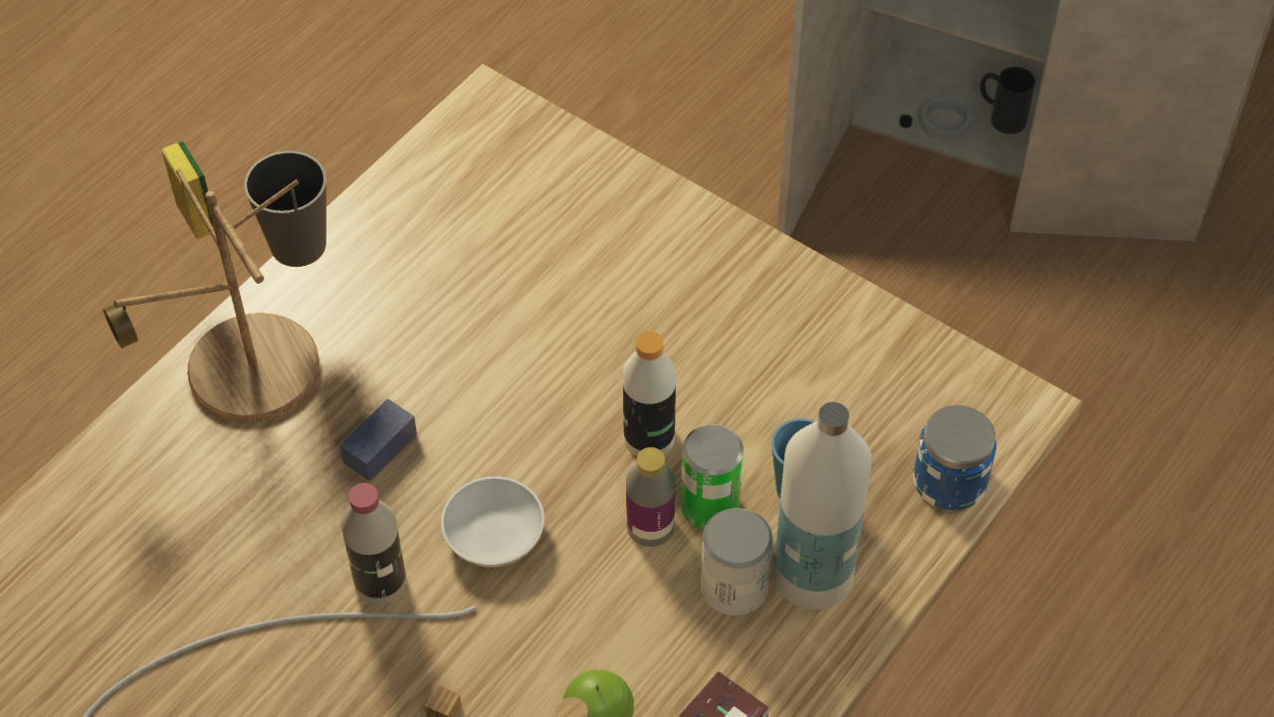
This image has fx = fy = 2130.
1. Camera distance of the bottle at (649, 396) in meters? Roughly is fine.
approximately 2.3 meters
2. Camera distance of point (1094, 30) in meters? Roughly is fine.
approximately 3.4 meters
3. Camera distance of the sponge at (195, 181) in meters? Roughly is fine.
approximately 2.4 meters
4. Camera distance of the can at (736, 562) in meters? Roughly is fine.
approximately 2.2 meters
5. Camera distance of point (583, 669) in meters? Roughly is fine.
approximately 2.3 meters
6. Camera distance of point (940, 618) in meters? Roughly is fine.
approximately 3.4 meters
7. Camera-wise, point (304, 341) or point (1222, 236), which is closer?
point (304, 341)
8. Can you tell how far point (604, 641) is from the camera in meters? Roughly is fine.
approximately 2.3 meters
